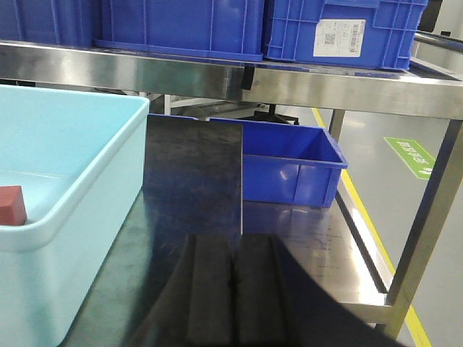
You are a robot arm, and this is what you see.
Operator: What's the z-distance of the pale turquoise bin from the camera?
Robot: That's 235 mm.
Operator: If I'm looking through this camera, how far away is the dark glossy sheet?
Robot: Close to 447 mm.
Operator: Does the white label measure less than 50 mm from side to side? True or false?
Robot: False.
Operator: Estimate, in the real 3D scene, the distance from the red cube to the pale turquoise bin.
Robot: About 95 mm apart.
